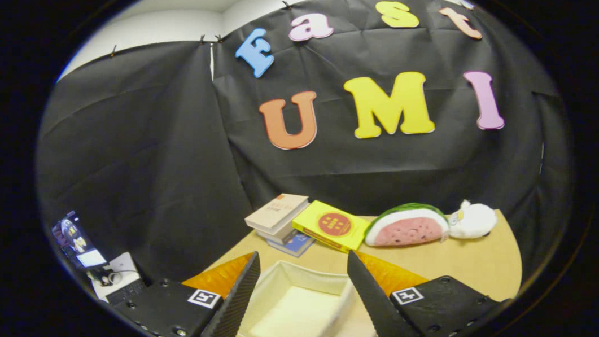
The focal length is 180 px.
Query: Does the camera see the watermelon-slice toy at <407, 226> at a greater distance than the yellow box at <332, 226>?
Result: No
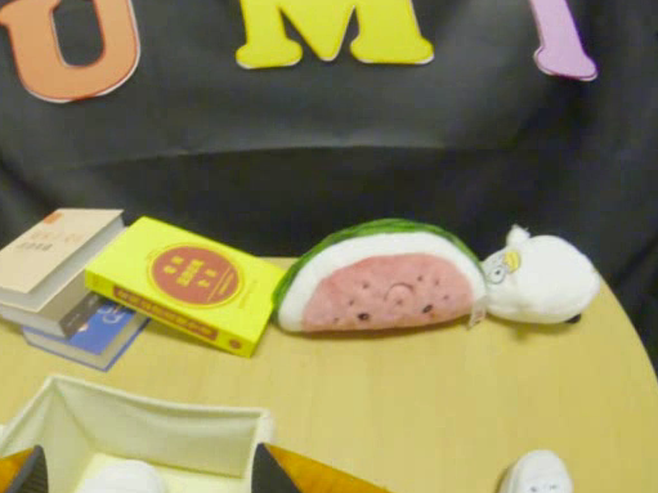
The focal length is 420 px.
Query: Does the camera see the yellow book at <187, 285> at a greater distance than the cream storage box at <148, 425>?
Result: Yes
